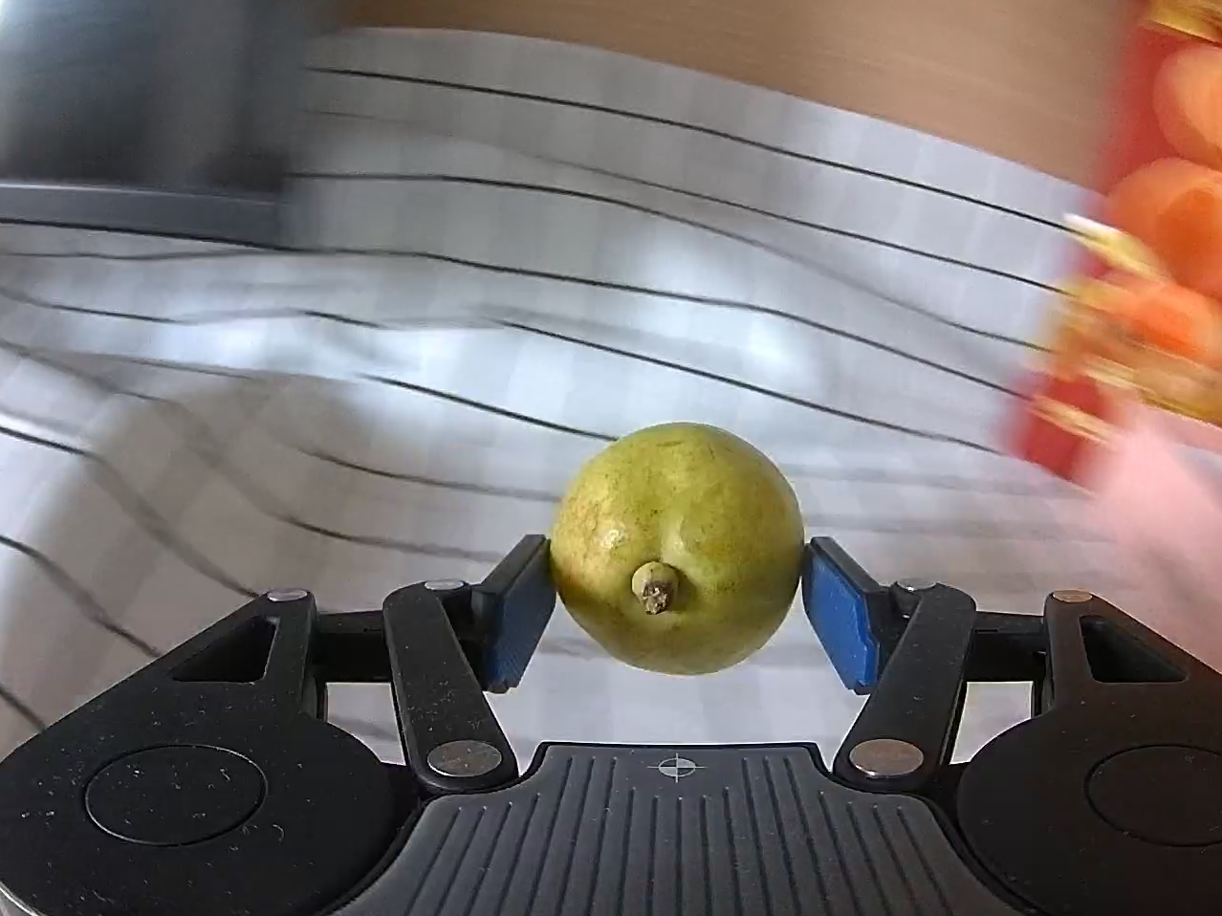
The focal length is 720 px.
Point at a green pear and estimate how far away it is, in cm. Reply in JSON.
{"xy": [674, 538], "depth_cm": 12.7}
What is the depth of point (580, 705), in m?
0.19
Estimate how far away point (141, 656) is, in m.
0.14
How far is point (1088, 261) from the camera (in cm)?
34.3
